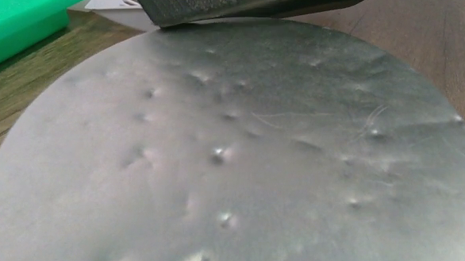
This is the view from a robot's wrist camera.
### Could you tell me the side and height adjustment to line the gripper up with the round silver lid? Use a full sentence.
The in-plane displacement between the gripper axis and the round silver lid amounts to 0.4 centimetres right and 3.9 centimetres up.

